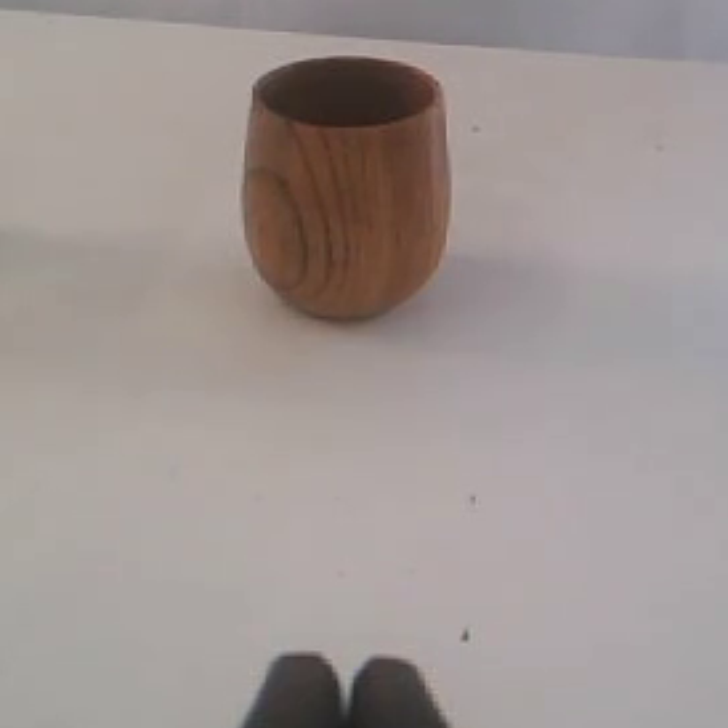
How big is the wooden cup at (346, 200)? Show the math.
True span: about 10.7 cm
Edge pixels: (346, 57), (346, 322)
Apparent span = 322 - 57 = 265 px
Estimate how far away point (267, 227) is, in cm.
48.5
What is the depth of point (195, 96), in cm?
69.3
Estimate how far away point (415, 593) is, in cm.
38.2
